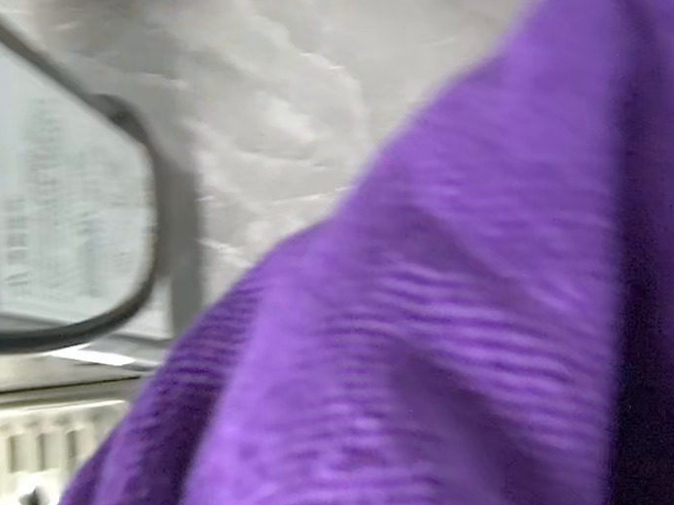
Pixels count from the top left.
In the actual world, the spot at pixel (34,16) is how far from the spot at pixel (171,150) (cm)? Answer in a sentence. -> The spot at pixel (34,16) and the spot at pixel (171,150) sit about 13.0 cm from each other.
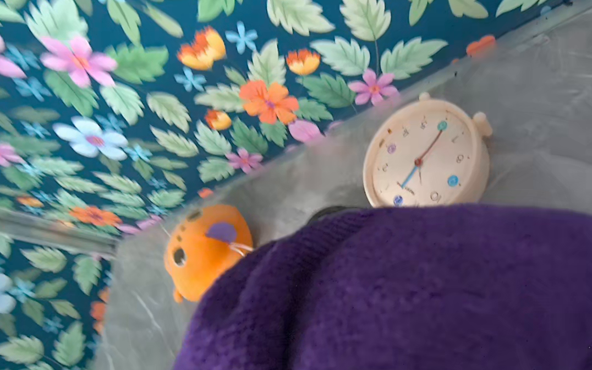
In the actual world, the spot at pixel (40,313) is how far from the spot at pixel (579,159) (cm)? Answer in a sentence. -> The spot at pixel (40,313) and the spot at pixel (579,159) sit about 93.1 cm from each other.
